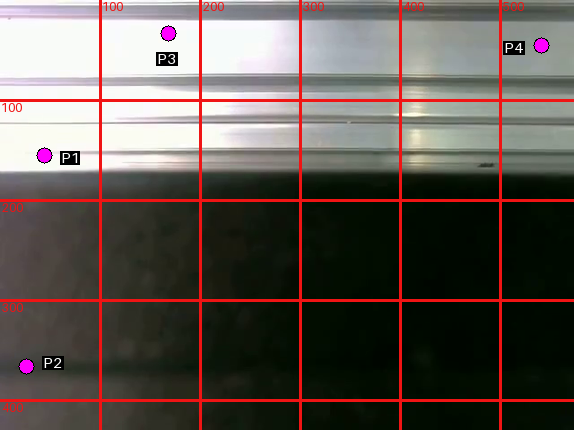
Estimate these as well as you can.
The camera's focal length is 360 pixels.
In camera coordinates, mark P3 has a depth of 19.0 centimetres.
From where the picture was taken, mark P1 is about 19.5 centimetres away.
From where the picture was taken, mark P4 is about 19.1 centimetres away.
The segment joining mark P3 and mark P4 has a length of 20.2 centimetres.
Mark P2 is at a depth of 16.0 centimetres.
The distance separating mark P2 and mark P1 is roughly 10.9 centimetres.
